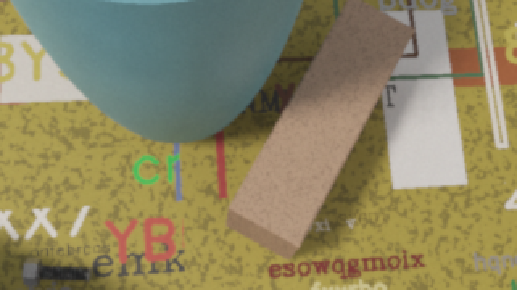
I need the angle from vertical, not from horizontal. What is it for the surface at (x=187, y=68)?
about 1 degree
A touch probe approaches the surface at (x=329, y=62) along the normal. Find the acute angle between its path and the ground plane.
about 90 degrees
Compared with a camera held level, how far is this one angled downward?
about 73 degrees
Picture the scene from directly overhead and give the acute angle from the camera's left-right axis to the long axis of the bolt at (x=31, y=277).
about 3 degrees
